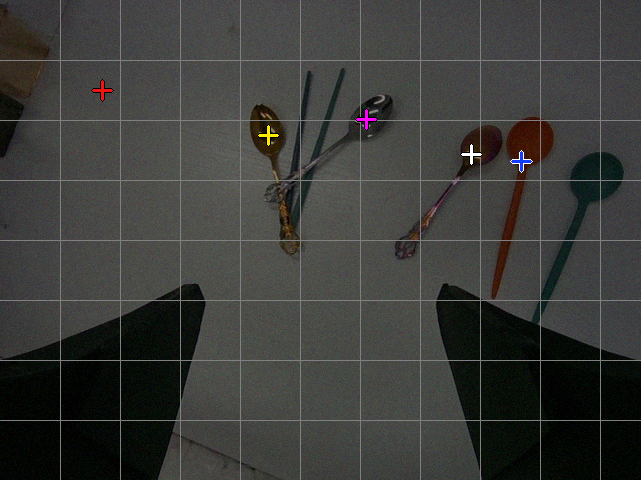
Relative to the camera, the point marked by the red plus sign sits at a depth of 0.473 metres.
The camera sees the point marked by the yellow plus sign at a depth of 0.411 metres.
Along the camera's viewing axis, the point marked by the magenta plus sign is 0.395 metres out.
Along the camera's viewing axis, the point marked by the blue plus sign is 0.374 metres out.
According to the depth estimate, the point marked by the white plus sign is 0.375 metres from the camera.
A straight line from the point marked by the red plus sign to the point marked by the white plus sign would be 0.430 metres long.
